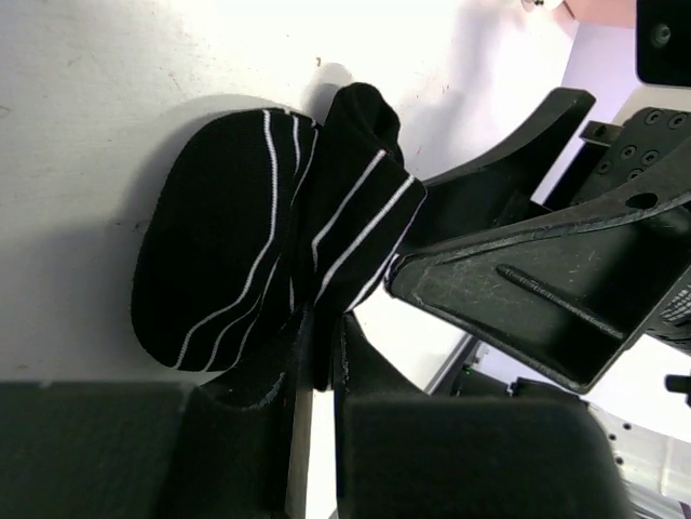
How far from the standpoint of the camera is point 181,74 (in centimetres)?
9.3

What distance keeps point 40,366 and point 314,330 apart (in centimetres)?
6.1

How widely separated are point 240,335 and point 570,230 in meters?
0.10

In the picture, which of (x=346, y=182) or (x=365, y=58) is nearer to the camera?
(x=346, y=182)

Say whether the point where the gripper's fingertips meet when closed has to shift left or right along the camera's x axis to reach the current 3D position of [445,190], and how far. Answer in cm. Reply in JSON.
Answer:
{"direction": "right", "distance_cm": 4.9}

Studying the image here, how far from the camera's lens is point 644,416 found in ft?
2.26

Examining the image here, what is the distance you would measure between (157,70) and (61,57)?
0.02 metres

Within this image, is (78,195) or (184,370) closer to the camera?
(78,195)

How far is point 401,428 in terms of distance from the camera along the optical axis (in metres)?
0.03

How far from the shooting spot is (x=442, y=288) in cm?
13.3

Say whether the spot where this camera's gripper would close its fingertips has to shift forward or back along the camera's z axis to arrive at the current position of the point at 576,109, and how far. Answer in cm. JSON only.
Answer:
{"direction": "forward", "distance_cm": 3.1}

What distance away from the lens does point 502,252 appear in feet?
0.43

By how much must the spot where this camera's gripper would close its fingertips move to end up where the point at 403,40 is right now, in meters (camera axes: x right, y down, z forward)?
(0.030, -0.108, 0.023)

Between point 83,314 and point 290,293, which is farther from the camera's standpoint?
point 290,293

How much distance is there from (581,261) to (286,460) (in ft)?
0.39

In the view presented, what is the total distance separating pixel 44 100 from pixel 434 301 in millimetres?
109

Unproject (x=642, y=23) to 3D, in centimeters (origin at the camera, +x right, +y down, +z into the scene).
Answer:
(12.5, -10.0, 17.5)

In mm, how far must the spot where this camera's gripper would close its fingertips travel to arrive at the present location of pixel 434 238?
67

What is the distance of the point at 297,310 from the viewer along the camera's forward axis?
0.13m

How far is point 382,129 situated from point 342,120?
0.02 m

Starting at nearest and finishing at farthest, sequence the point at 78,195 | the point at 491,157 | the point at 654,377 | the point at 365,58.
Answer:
the point at 78,195 < the point at 365,58 < the point at 491,157 < the point at 654,377

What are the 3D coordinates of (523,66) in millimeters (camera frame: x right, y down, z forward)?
(156, -170, 364)

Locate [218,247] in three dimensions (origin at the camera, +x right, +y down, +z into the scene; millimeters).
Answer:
(-32, -4, 107)

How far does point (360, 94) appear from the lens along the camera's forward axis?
133mm

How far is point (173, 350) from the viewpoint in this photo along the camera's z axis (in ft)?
0.36

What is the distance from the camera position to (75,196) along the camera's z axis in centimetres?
8.1

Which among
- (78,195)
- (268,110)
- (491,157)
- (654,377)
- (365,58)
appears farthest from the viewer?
(654,377)
